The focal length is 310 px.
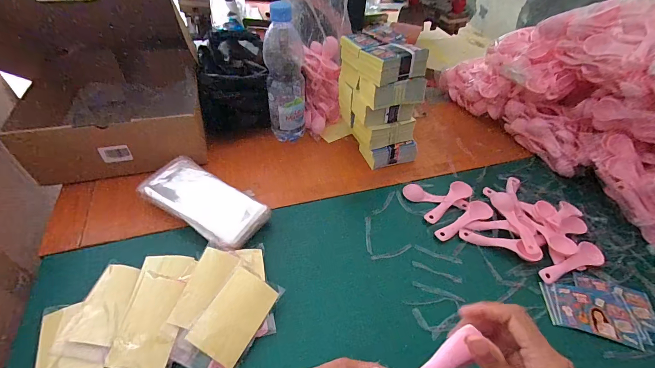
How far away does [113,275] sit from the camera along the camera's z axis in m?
0.383

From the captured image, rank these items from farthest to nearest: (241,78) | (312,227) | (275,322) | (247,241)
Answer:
(241,78) → (312,227) → (247,241) → (275,322)

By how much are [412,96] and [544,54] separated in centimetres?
27.0

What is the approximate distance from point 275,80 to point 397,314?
0.400 metres

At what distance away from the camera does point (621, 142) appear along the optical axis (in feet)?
1.667

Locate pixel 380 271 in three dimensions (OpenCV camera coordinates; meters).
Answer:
(0.074, 0.121, 0.431)

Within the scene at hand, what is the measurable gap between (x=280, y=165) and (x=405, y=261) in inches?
10.72

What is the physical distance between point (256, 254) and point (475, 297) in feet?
0.967

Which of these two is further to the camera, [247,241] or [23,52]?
[23,52]

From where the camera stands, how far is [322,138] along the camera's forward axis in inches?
25.01

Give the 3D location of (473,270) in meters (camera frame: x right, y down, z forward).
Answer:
(0.206, 0.122, 0.443)

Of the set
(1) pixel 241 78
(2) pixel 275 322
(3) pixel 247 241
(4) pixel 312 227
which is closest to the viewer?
(2) pixel 275 322

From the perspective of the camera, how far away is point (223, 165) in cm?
56.1

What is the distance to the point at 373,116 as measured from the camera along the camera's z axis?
0.521 m

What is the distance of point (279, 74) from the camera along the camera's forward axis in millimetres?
508

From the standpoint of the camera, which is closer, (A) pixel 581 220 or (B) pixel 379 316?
(B) pixel 379 316

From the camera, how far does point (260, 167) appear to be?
0.561 m

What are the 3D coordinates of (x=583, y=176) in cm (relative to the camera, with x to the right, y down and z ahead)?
(45.1, -1.3, 55.2)

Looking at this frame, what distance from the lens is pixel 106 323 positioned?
13.45 inches

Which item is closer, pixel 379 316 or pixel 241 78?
pixel 379 316

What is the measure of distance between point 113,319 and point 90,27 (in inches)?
21.33

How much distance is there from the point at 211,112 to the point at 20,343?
0.403 meters

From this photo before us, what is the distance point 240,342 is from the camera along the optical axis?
34.4 cm
